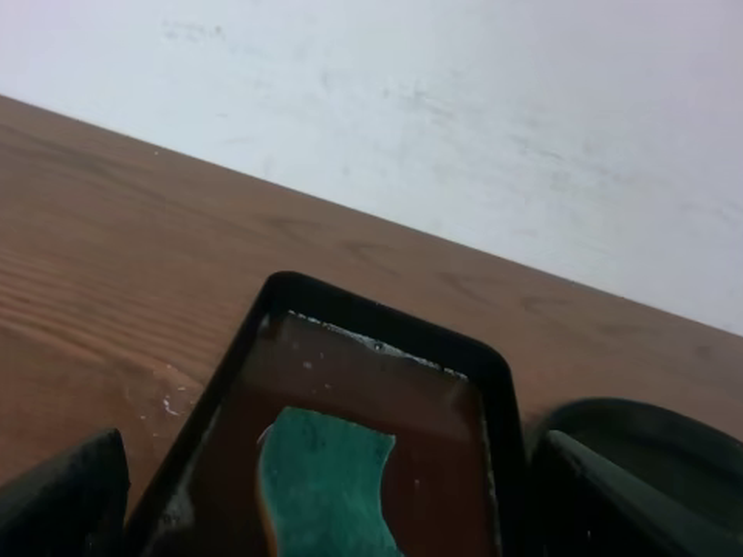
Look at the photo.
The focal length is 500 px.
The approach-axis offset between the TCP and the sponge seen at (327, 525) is 86 millimeters.
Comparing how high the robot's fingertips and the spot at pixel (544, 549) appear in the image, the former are higher.
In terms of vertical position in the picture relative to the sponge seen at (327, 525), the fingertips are further up.
